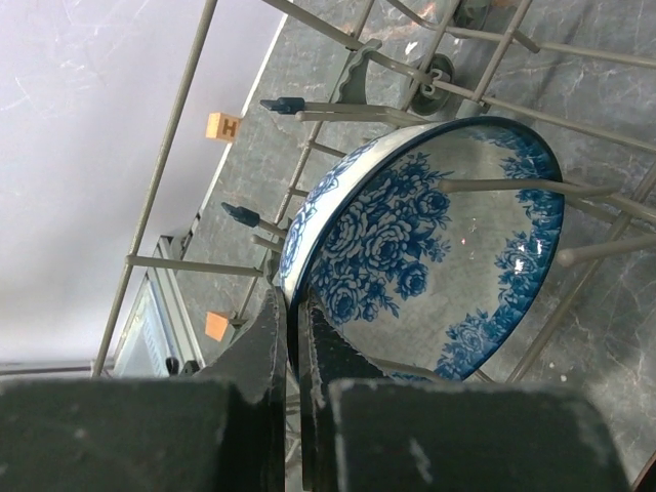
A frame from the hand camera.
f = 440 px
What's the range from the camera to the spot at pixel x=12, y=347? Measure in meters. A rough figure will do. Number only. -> 0.64
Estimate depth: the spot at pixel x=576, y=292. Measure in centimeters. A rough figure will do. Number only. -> 21
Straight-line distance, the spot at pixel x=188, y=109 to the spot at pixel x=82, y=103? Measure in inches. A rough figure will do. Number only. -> 5
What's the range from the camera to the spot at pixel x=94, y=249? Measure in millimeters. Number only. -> 600
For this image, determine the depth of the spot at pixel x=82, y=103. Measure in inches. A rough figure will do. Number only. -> 19
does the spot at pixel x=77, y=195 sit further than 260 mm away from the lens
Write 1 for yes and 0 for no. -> 1
